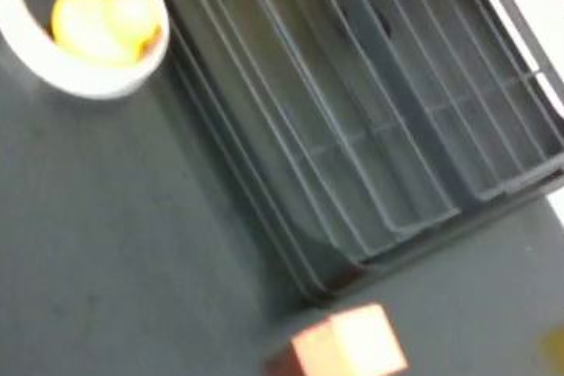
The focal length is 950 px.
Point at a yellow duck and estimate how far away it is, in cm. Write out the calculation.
Pixel: (101, 25)
Endpoints: (52, 23), (159, 23)
Apparent span = 159 - 52 = 107 px
Physical span ≈ 5.5 cm
Depth = focal length · physical span / apparent span = 950 · 5.5 / 107 = 48.8 cm
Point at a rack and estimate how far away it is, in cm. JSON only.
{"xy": [383, 116], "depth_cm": 61.7}
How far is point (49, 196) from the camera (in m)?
0.47
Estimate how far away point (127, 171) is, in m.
0.50
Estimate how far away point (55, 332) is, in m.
0.45
